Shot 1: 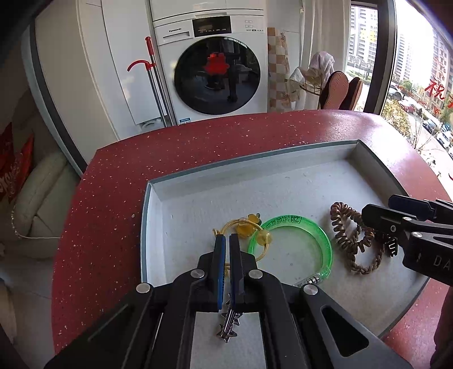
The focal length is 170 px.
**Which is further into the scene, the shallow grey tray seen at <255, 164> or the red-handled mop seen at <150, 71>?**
the red-handled mop

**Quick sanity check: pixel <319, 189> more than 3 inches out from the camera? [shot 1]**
yes

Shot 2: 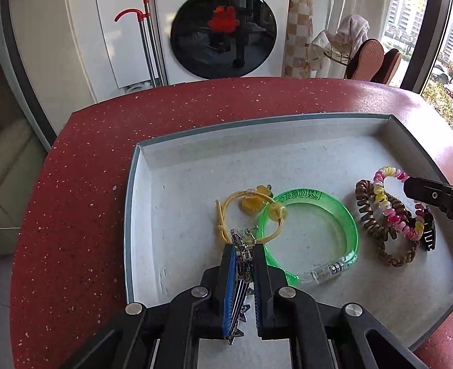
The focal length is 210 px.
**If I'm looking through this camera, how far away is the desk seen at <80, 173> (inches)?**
8.2 inches

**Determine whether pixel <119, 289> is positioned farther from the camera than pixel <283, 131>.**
no

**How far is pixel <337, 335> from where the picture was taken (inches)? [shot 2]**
2.2 inches

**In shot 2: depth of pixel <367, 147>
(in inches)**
8.0 inches

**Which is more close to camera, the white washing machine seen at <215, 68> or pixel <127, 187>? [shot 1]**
pixel <127, 187>

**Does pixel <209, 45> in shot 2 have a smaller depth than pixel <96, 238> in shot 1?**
no

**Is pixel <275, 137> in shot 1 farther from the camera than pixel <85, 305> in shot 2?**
yes

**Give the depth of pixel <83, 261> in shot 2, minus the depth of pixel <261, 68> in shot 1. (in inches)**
-26.9 inches

